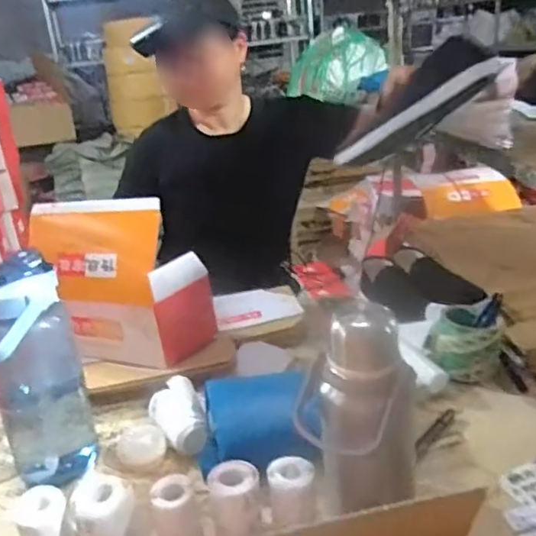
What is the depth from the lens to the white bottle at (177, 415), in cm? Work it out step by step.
Edges: (159, 390), (202, 449)
Actual size parallel to the image plane ≈ 10.0 cm
Size in pixels = √((202 - 159)² + (449 - 390)²) = 73 px
Focal length ≈ 580 px
Distance from the camera = focal length × actual size / size in pixels = 580 × 10.0 / 73 = 79.5 cm
